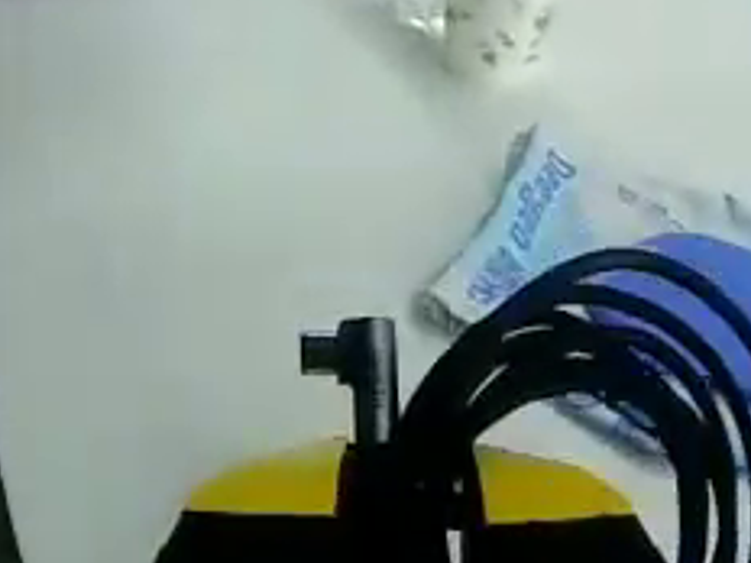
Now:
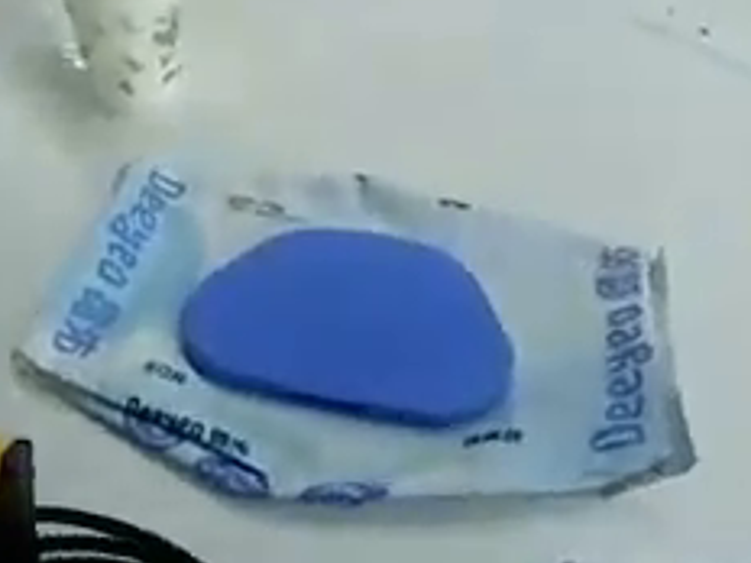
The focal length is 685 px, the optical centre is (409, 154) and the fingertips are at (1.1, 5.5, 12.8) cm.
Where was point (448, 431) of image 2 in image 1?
out of view
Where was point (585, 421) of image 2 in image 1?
out of view
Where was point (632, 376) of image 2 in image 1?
out of view
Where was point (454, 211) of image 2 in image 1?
out of view
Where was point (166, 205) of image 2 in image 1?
[561, 184]
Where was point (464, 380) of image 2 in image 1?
out of view
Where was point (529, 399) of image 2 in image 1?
out of view
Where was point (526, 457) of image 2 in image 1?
out of view
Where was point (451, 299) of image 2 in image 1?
out of view
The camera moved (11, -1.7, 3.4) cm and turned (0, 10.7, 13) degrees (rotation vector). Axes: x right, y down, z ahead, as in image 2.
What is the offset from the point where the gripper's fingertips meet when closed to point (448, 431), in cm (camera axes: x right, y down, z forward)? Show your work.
Same point in image 1: out of view, so can't triangulate
Depth by eye: about 19.4 cm
Right of the camera: about 1.2 cm
Down from the camera: about 8.4 cm
From the fingertips = (right, down, depth) - fingertips = (1.2, 8.4, 19.4) - (1.1, 5.5, 12.8) = (0.1, 2.9, 6.6) cm
Would closing now pinch that exact spot? no
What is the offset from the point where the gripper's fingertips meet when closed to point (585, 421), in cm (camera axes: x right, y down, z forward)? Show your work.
Same point in image 1: out of view, so can't triangulate
Depth by eye: about 19.0 cm
Right of the camera: about 5.3 cm
Down from the camera: about 8.0 cm
From the fingertips = (right, down, depth) - fingertips = (5.3, 8.0, 19.0) - (1.1, 5.5, 12.8) = (4.2, 2.5, 6.2) cm
Would closing now pinch that exact spot? no
